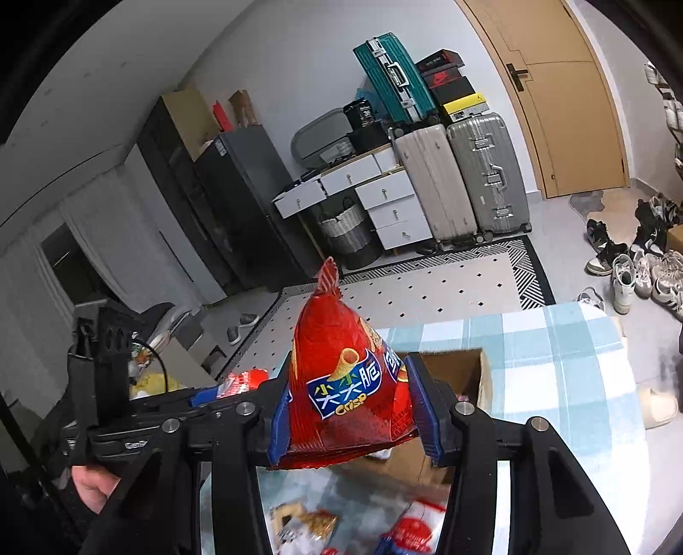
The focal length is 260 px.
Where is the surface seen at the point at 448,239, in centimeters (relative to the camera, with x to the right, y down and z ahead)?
(60.9, -36.1, 159.1)

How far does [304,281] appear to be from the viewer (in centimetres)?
222.7

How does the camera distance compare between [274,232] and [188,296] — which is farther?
[188,296]

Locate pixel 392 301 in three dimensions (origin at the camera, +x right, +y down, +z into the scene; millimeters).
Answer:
(207, 33, 1438)

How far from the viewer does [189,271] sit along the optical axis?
9.417 ft

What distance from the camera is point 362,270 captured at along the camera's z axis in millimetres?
1930

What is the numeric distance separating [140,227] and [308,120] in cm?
262.4

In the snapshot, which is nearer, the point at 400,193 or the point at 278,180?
the point at 400,193

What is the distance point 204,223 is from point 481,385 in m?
2.791

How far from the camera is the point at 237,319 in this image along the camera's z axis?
2.303 metres

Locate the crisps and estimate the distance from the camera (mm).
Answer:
[346,376], 87 mm

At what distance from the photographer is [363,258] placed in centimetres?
193.2

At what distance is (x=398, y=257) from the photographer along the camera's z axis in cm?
184.8

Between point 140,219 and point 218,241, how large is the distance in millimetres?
1503

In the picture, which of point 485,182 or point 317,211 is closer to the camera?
point 485,182

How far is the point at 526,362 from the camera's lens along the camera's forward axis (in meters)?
0.322

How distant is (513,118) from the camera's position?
1284mm

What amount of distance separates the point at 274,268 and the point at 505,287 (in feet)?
6.119
